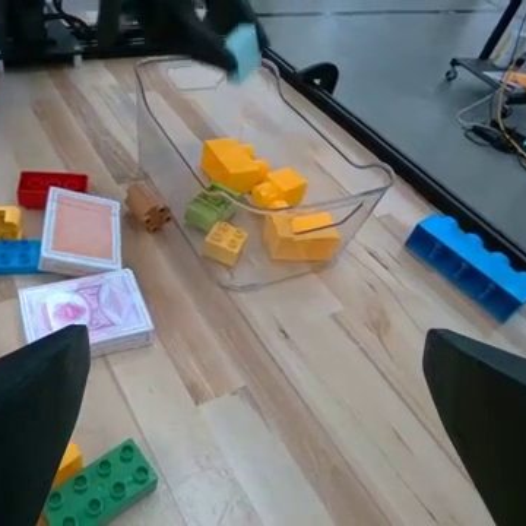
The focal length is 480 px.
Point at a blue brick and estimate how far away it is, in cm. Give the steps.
Position in the image: (501, 287)
Edges: (456, 285), (485, 248)
Apparent size = sqrt((485 - 456)**2 + (285 - 248)**2) = 47 px
Actual size ~ 4.9 cm
Depth = focal length * actual size / apparent size = 480 * 4.9 / 47 = 50.0 cm
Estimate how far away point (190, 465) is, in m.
0.321
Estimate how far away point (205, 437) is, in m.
0.336
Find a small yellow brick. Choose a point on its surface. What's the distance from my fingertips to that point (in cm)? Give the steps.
Where the fingertips would meet: pixel (261, 345), depth ~ 10.9 cm
Small yellow brick: pixel (222, 247), depth ~ 42.0 cm
Ahead = object depth - fingertip depth = 42.0 - 10.9 = 31.1 cm
Right of the fingertips ~ -0.4 cm
Down from the fingertips ~ -3.3 cm
Distance = sqrt(ahead**2 + right**2 + down**2) = sqrt(31.1**2 + (-0.4)**2 + (-3.3)**2) = 31.3 cm
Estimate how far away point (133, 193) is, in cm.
47.6
